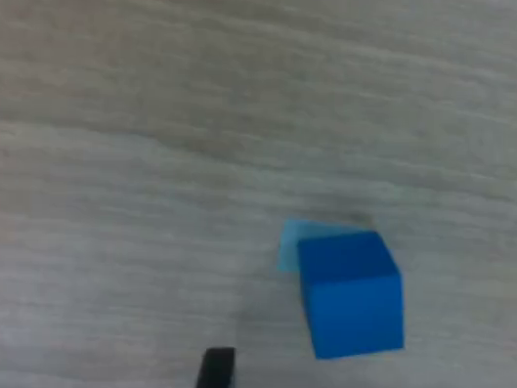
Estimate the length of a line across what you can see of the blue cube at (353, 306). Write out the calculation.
Real span ≈ 3.7 cm
Edge pixels: (344, 229), (360, 353)
Span in pixels = √((360 − 344)² + (353 − 229)²) = 125 px
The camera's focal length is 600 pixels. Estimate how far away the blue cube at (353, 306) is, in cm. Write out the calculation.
Depth = focal length × real span / span in pixels = 600 × 3.7 / 125 = 17.8 cm
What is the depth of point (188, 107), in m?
0.167
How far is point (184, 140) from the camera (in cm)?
17.0
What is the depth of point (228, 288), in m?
0.189
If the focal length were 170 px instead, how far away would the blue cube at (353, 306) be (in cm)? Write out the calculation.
Depth = focal length × real span / span in pixels = 170 × 3.7 / 125 = 5.0 cm
